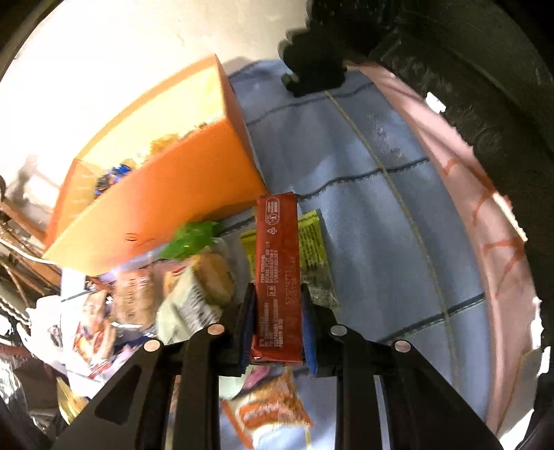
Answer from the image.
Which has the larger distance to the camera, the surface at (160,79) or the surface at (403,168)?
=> The surface at (160,79) is further.
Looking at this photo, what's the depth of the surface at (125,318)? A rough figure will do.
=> The surface at (125,318) sits about 19 centimeters away.
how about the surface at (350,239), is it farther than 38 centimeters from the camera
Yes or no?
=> No
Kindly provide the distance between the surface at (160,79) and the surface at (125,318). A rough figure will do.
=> Around 39 centimeters, point to point.
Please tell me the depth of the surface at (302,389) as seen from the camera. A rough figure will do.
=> Depth: 14 centimeters.
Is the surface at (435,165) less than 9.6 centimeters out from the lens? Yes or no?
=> No
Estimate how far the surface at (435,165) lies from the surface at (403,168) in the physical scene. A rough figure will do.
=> Close to 5 centimeters.
